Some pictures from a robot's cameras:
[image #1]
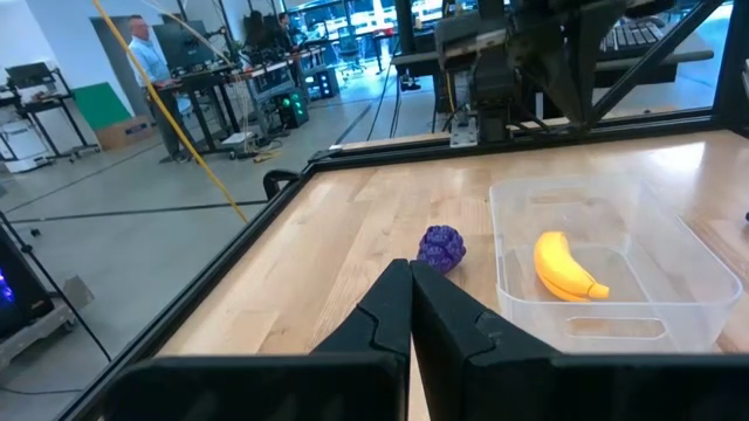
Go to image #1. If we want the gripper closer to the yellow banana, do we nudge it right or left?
right
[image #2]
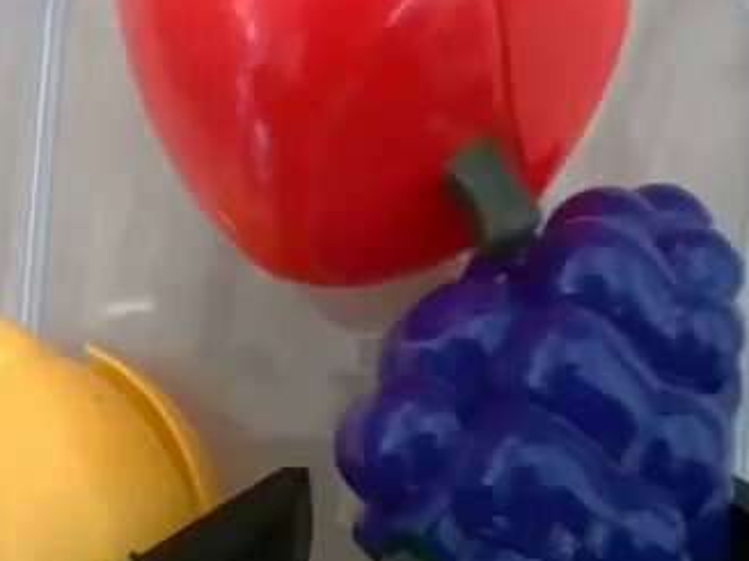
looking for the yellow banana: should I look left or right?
left
